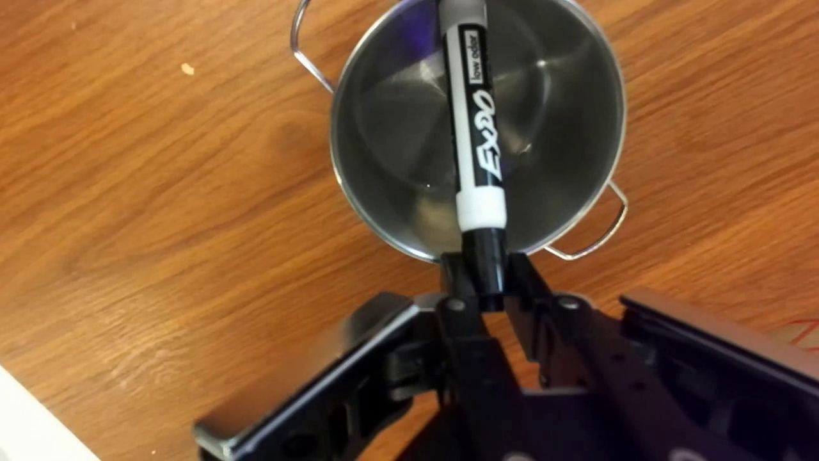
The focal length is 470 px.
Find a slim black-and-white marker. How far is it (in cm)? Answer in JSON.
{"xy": [490, 219], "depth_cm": 15.0}
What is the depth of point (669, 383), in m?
0.11
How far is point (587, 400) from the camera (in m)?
0.09
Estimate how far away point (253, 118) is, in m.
0.21
